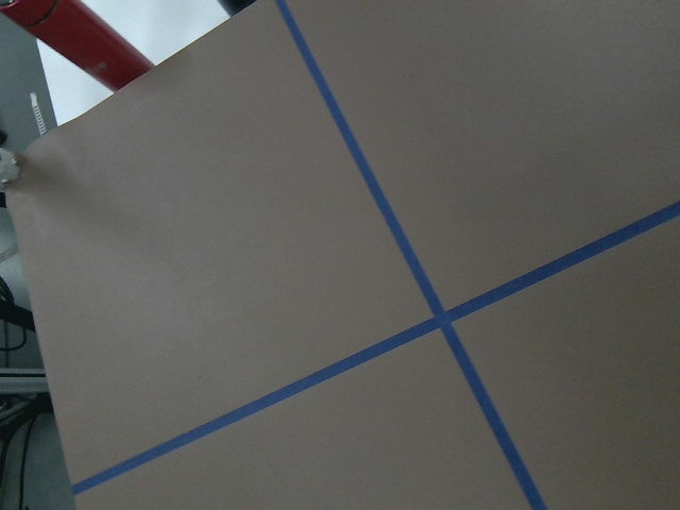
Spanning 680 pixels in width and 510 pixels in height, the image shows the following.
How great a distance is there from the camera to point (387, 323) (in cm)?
41.9

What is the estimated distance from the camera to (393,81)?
1.538ft

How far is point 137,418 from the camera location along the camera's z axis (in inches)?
18.61

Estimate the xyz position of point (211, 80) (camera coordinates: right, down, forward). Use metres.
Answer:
(-0.139, -0.193, 0.536)

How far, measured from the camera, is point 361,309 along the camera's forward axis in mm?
429

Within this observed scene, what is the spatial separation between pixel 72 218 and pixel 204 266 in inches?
7.29

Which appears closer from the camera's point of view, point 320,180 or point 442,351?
point 442,351

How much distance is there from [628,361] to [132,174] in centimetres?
50.2

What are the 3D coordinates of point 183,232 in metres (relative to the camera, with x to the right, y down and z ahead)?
(-0.160, -0.026, 0.504)

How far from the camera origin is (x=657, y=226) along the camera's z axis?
373 mm

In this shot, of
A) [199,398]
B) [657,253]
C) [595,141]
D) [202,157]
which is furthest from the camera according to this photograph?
[202,157]

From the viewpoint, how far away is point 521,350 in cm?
38.3

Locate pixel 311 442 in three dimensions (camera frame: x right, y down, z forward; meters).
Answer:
(-0.024, 0.156, 0.416)

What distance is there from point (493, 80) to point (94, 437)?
0.505 m

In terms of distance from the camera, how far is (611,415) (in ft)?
1.165

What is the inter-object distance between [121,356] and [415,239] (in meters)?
0.313

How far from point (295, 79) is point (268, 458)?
36.4 centimetres

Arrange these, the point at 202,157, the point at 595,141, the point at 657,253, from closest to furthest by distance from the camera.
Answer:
1. the point at 657,253
2. the point at 595,141
3. the point at 202,157

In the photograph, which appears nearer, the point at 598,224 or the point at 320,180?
the point at 598,224

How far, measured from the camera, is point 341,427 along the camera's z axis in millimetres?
412

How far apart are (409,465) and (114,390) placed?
0.296 metres

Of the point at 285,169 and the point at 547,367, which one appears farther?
the point at 285,169

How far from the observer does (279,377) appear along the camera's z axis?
0.438 m
